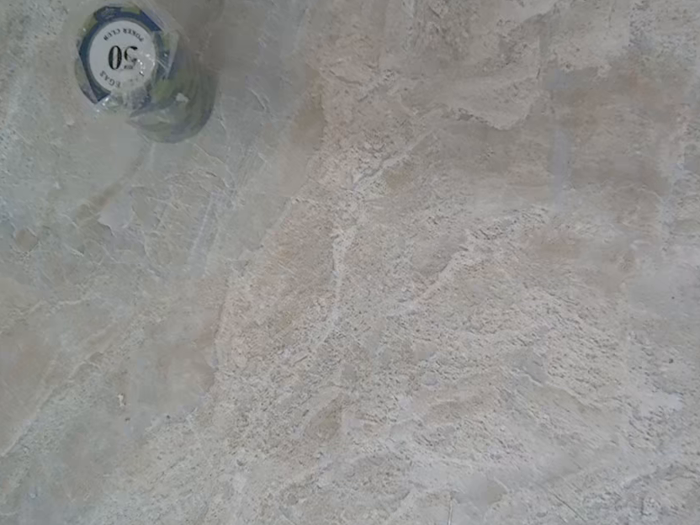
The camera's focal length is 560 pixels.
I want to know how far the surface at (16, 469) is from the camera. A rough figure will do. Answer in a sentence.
The surface at (16, 469) has a depth from the camera of 11 inches.

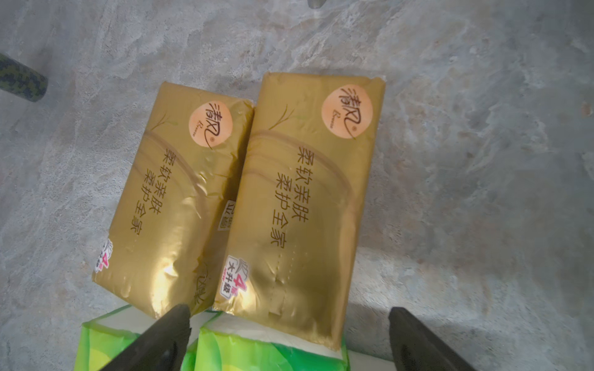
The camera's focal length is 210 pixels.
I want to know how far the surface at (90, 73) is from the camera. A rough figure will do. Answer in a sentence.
The surface at (90, 73) has a depth from the camera of 12 inches.

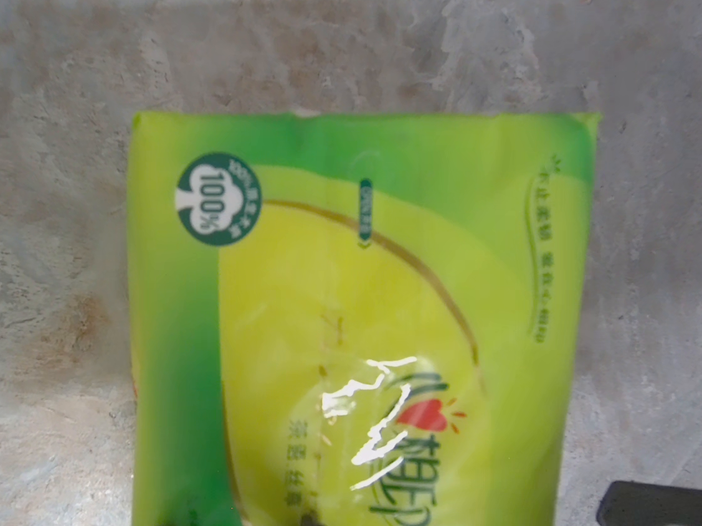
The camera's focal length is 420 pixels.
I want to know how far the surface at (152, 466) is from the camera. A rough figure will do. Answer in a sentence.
The surface at (152, 466) has a depth from the camera of 3 inches.

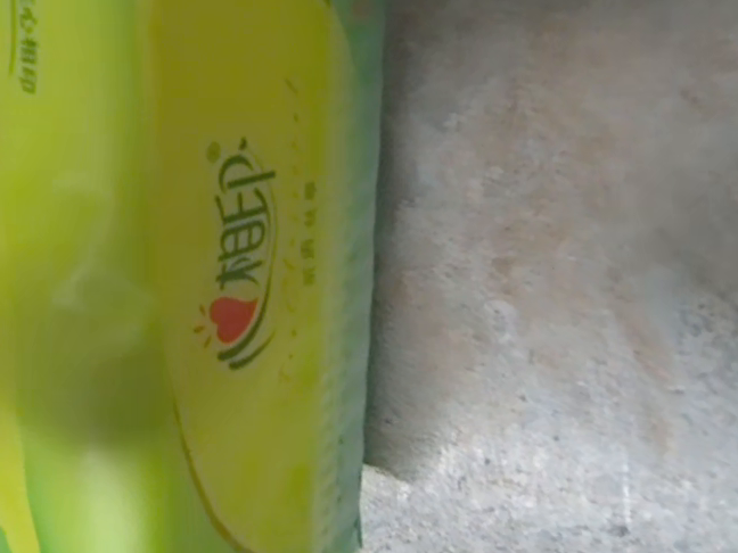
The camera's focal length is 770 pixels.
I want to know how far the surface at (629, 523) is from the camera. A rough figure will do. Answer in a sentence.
The surface at (629, 523) has a depth from the camera of 6 inches.

